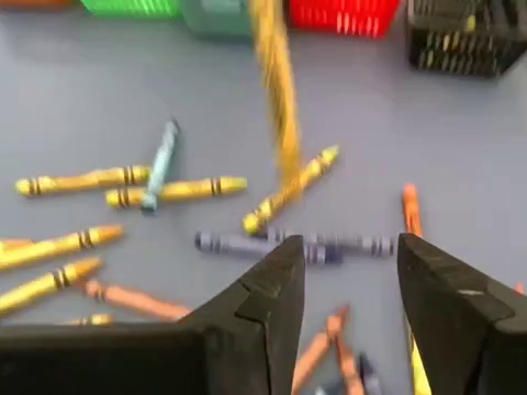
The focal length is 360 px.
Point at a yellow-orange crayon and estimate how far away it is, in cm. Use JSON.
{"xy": [133, 175], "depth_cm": 24.5}
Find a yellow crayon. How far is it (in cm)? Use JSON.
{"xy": [257, 218], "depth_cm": 23.1}
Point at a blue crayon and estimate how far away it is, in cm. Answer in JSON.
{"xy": [165, 154], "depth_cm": 24.9}
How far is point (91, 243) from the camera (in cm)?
22.0
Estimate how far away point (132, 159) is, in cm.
25.9
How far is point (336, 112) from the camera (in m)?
0.29
